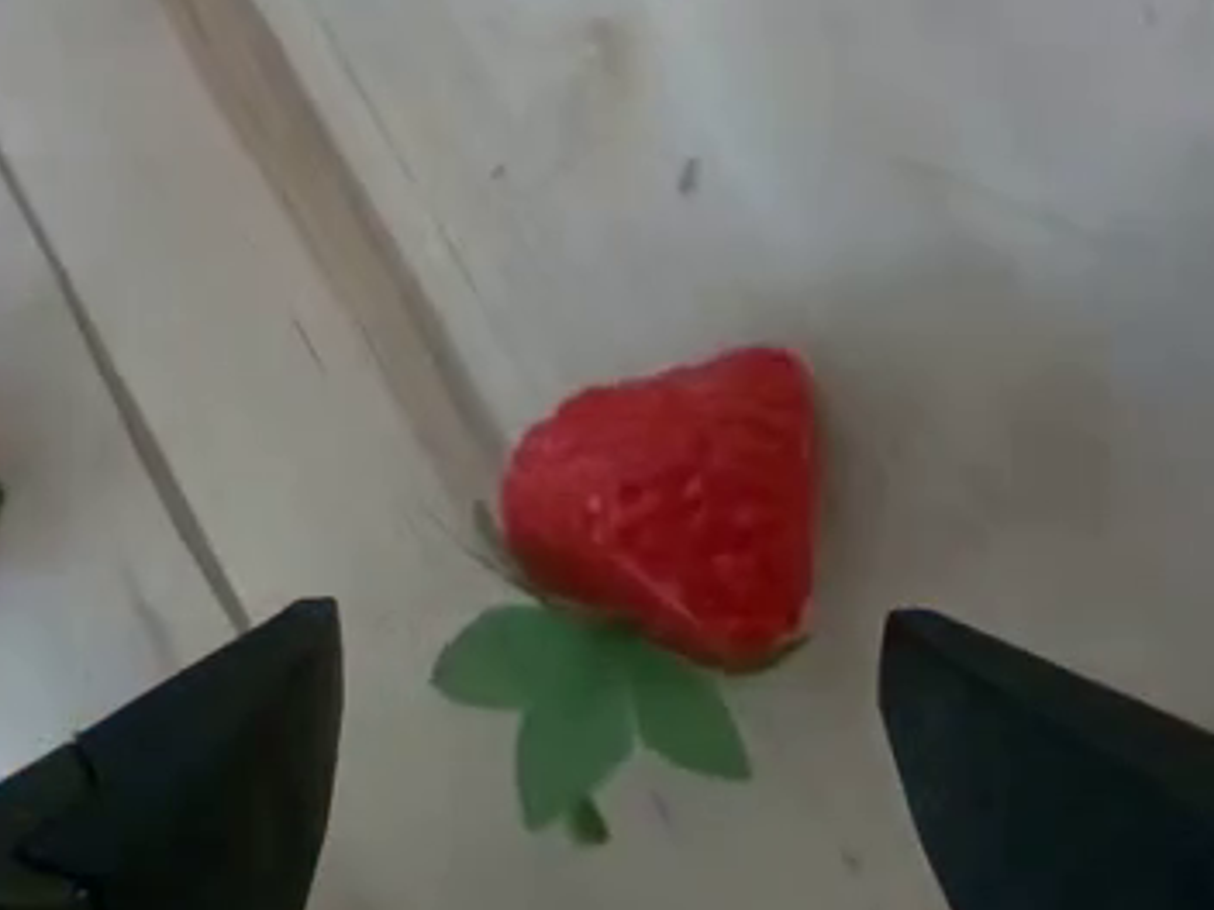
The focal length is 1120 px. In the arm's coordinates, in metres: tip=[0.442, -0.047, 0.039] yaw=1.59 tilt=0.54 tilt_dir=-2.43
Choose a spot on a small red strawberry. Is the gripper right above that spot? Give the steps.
Small red strawberry: pixel (674, 498)
Going straight down, the gripper lands at: (616, 649)
Error right in the picture: about 0.006 m
Error up in the picture: about 0.014 m
Picture right, in the arm's axes = (cos(yaw), sin(yaw)) = (cos(1.59), sin(1.59)) = (-0.019, 1.000)
Picture up, in the arm's axes = (-sin(yaw), cos(yaw)) = (-1.000, -0.019)
Move = error right * picture right + error up * picture up = 0.006 * (-0.019, 1.000) + 0.014 * (-1.000, -0.019) = (-0.014, 0.006) m
New position = tip + move = (0.442, -0.047) + (-0.014, 0.006) = (0.428, -0.041) m
Length of the move = sqrt((-0.014)^2 + 0.006^2) = 0.015 m
Lined up (within 0.02 m)? 0.015 < 0.02, so yes
